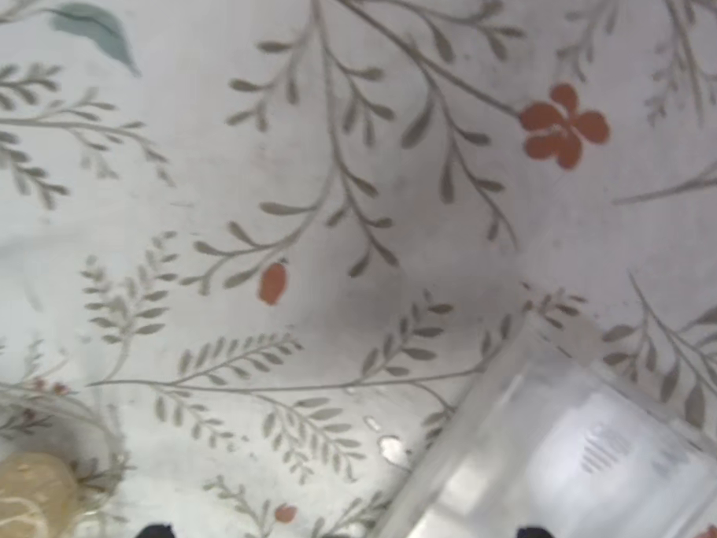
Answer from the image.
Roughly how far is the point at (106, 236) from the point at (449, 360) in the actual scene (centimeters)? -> 9.9 centimetres
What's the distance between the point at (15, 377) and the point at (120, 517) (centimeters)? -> 5.0 centimetres
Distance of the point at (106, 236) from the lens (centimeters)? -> 14.6 centimetres
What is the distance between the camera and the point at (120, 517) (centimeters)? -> 15.8 centimetres
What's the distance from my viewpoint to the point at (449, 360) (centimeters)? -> 13.8 centimetres
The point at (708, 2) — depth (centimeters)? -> 12.0 centimetres
